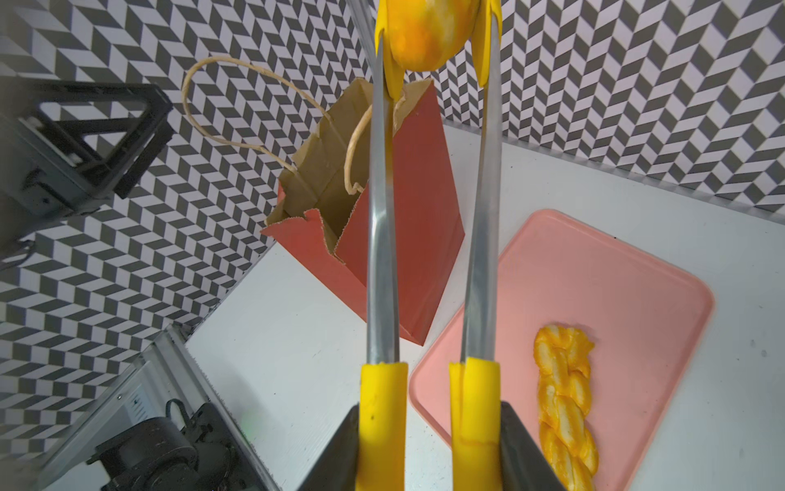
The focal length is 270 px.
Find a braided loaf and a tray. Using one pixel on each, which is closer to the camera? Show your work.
Braided loaf: at (562, 345), depth ≈ 37.3 cm
Tray: at (579, 278), depth ≈ 42.9 cm
Compare the depths: 37.3 < 42.9
Answer: braided loaf
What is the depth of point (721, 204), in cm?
42.5
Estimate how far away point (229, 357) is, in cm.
49.3
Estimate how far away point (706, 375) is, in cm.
34.1
